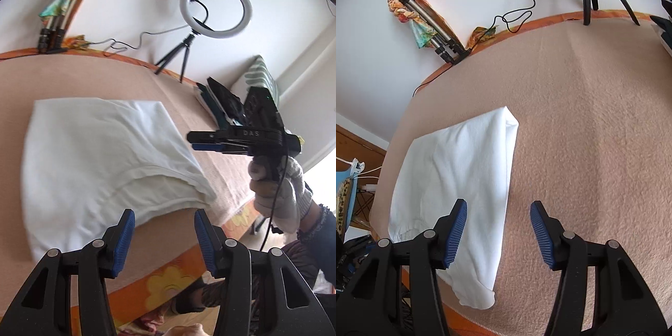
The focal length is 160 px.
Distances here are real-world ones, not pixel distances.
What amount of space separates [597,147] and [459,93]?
274 millimetres

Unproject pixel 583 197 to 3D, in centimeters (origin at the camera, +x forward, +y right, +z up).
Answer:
(12.0, 6.6, -2.5)

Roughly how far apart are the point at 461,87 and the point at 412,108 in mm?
279

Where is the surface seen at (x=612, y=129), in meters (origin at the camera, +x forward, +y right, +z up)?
(0.123, 0.102, 0.036)

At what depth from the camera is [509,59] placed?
0.816ft

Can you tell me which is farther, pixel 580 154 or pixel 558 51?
pixel 558 51

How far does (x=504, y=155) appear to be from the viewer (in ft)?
0.517

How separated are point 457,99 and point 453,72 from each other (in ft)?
0.529

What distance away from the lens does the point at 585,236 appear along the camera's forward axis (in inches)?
4.24

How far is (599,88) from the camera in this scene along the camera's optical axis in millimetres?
141

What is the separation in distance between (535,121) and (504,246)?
0.135 m

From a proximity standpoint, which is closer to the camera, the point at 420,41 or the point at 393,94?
the point at 420,41

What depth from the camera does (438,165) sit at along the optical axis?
0.192 meters

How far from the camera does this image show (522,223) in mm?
139

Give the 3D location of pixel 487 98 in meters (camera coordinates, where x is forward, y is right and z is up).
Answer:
(0.233, -0.024, 0.109)

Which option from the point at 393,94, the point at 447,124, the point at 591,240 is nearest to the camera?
the point at 591,240

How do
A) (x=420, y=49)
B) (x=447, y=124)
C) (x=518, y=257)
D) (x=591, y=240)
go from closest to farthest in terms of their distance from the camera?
(x=591, y=240) → (x=518, y=257) → (x=447, y=124) → (x=420, y=49)

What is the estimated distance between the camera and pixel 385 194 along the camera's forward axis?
0.354 metres

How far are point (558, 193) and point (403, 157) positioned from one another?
0.378 metres

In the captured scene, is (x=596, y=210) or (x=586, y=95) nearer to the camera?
(x=596, y=210)

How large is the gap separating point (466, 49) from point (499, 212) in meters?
0.481

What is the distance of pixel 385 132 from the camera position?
1.172 metres

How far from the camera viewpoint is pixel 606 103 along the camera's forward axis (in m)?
0.132
